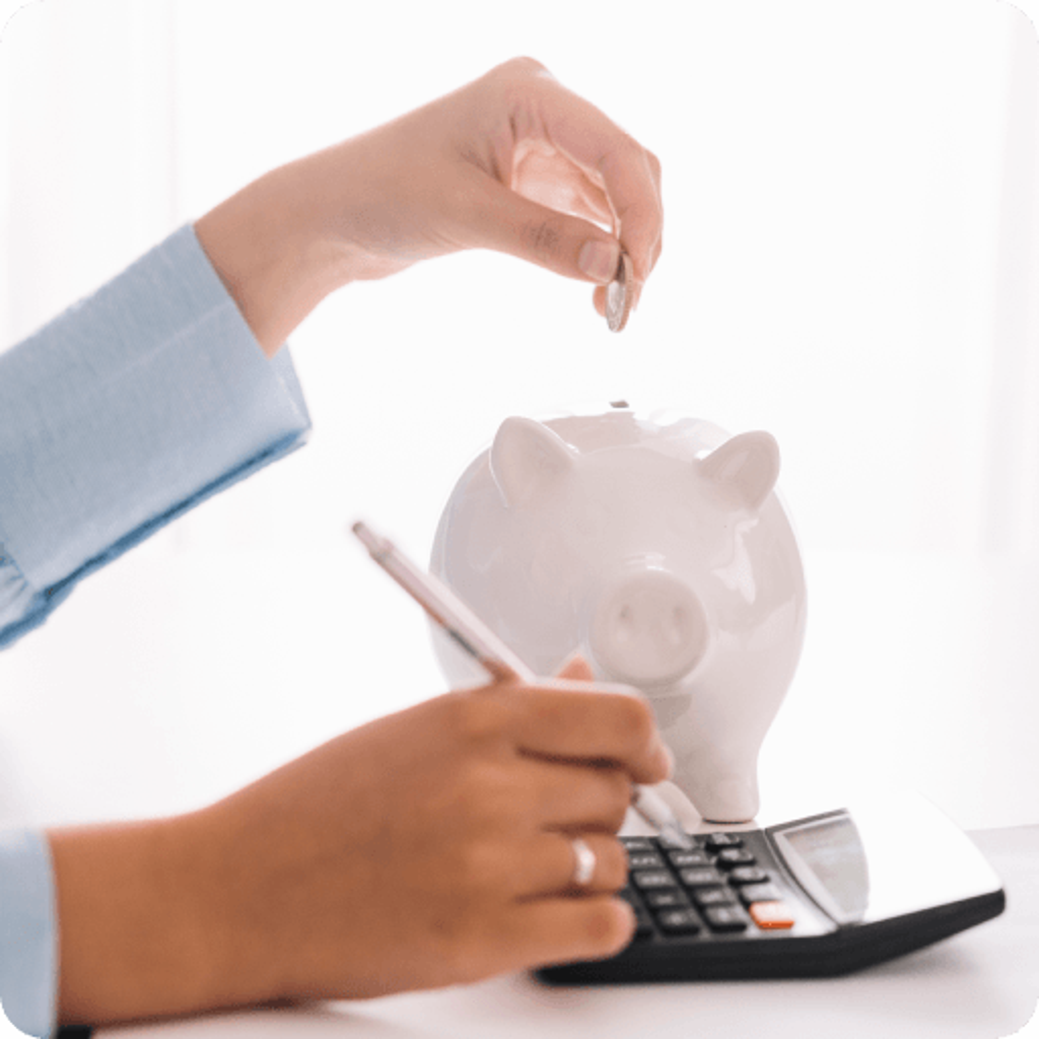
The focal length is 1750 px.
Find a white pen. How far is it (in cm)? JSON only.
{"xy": [490, 650], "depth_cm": 43.0}
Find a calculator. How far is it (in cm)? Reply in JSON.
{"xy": [798, 895], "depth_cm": 47.8}
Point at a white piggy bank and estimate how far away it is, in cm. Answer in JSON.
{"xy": [640, 575], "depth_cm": 53.3}
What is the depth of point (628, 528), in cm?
54.8
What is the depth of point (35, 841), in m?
0.428
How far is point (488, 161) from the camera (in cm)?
66.7
